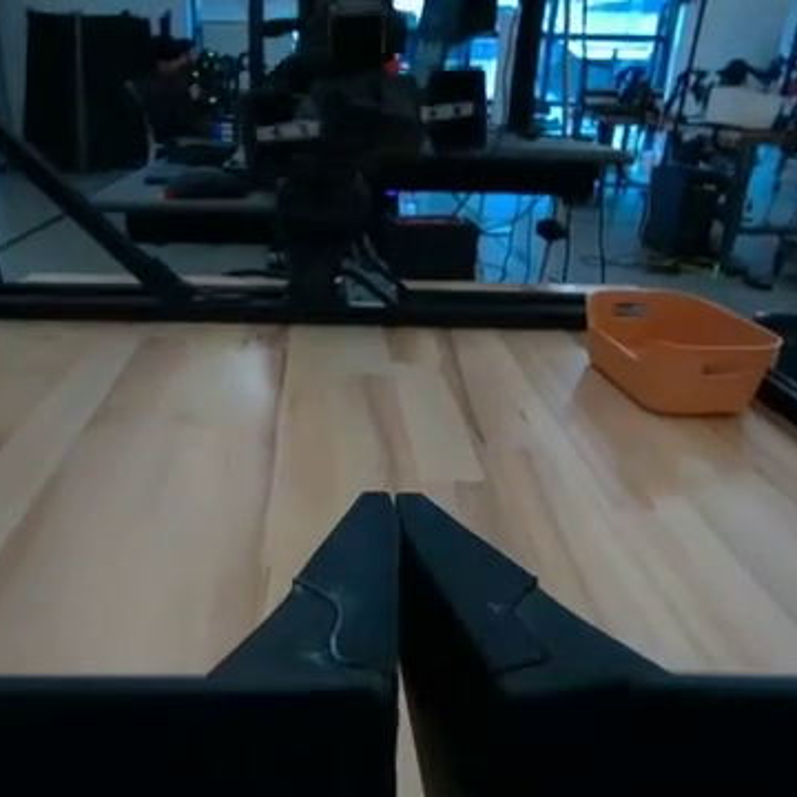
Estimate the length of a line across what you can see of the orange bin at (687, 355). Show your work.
Actual span ~ 14.9 cm
Opposite edges: (588, 319), (757, 386)
Apparent span = sqrt((757 - 588)**2 + (386 - 319)**2) = 182 px
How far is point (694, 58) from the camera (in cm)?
477.3
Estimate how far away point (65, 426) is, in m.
0.514
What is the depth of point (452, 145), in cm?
55.8
